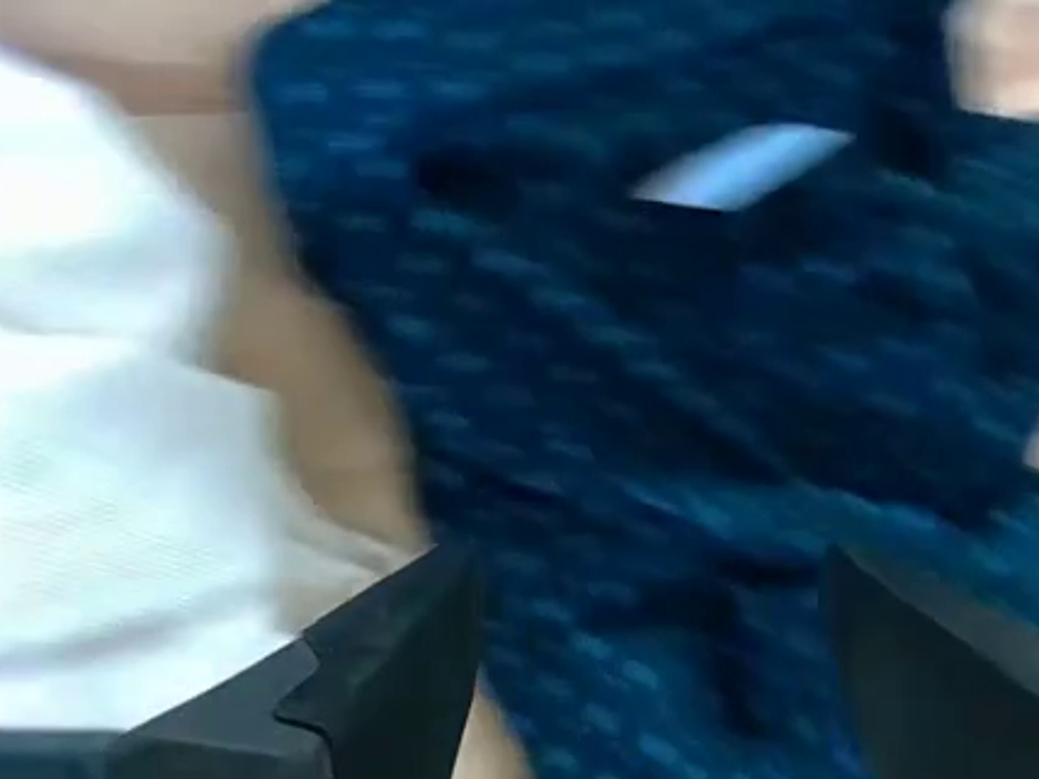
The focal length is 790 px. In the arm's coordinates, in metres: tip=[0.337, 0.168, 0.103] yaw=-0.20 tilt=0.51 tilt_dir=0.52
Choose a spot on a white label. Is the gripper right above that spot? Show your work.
White label: at (722, 178)
Where the gripper would land: (472, 509)
Offset right in the picture ~ 0.074 m
Offset up in the picture ~ 0.096 m
Picture right, in the arm's axes = (cos(yaw), sin(yaw)) = (cos(-0.20), sin(-0.20)) = (0.980, -0.199)
Picture up, in the arm's axes = (-sin(yaw), cos(yaw)) = (0.199, 0.980)
Move = offset right * picture right + offset up * picture up = 0.074 * (0.980, -0.199) + 0.096 * (0.199, 0.980) = (0.092, 0.079) m
Goal = tip + move = (0.337, 0.168) + (0.092, 0.079) = (0.429, 0.247) m
Length of the move = sqrt(0.092**2 + 0.079**2) = 0.121 m
Lined up (within 0.02 m)? 0.121 >= 0.02, so no
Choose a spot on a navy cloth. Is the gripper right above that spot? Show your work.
Navy cloth: at (717, 391)
Where the gripper would land: (472, 509)
Offset right in the picture ~ 0.073 m
Offset up in the picture ~ 0.032 m
Picture right, in the arm's axes = (cos(yaw), sin(yaw)) = (cos(-0.20), sin(-0.20)) = (0.980, -0.199)
Picture up, in the arm's axes = (-sin(yaw), cos(yaw)) = (0.199, 0.980)
Move = offset right * picture right + offset up * picture up = 0.073 * (0.980, -0.199) + 0.032 * (0.199, 0.980) = (0.078, 0.017) m
Goal = tip + move = (0.337, 0.168) + (0.078, 0.017) = (0.415, 0.185) m
Length of the move = sqrt(0.078**2 + 0.017**2) = 0.080 m
Lined up (within 0.02 m)? 0.080 >= 0.02, so no
